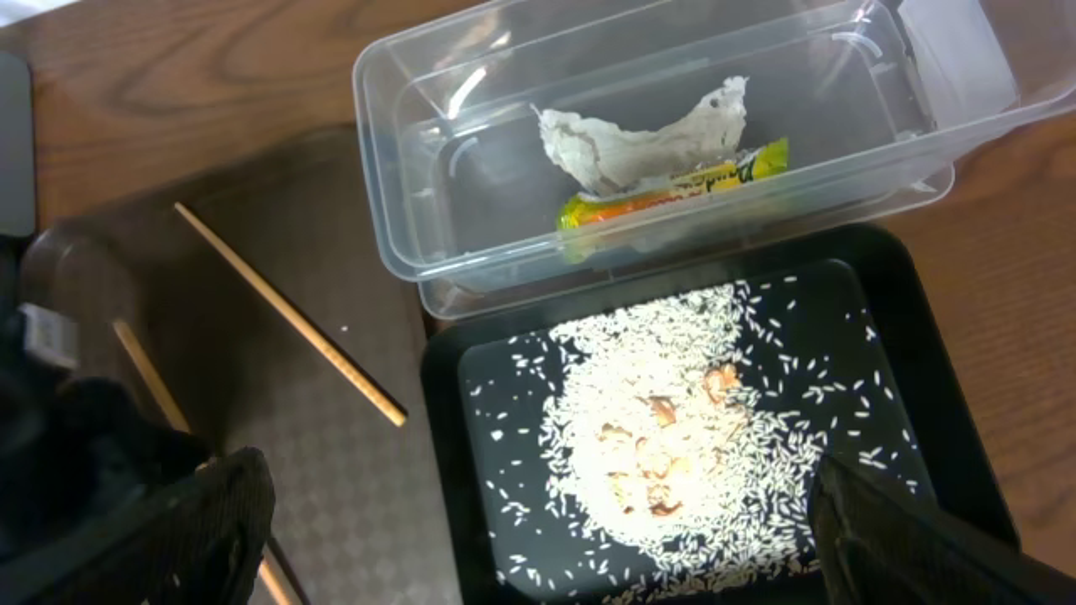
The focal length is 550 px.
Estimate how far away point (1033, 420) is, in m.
0.30
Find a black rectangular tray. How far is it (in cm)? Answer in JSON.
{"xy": [868, 252], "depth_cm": 30.5}
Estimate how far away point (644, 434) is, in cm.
32.4
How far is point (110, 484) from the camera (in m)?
0.25
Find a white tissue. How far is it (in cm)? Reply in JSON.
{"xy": [611, 157], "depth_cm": 32.9}
